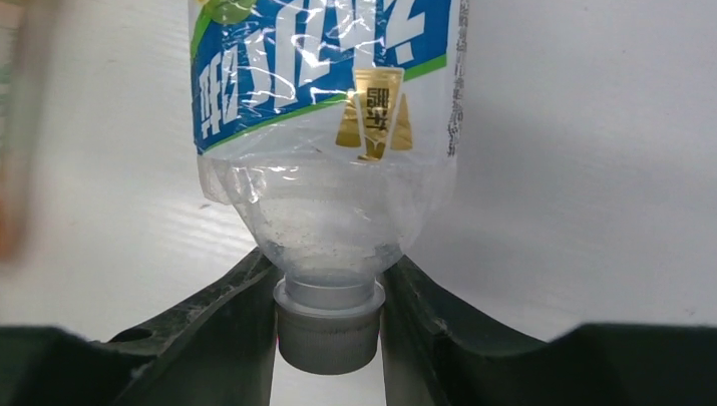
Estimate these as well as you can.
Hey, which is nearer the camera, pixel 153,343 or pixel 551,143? Pixel 153,343.
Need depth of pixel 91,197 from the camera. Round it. 21 centimeters.
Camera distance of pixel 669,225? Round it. 19 centimeters.
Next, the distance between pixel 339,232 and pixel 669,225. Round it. 17 centimeters.
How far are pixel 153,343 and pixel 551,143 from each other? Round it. 17 centimeters.
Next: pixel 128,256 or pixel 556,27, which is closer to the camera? Pixel 556,27.
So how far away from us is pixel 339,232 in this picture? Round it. 9 centimeters.
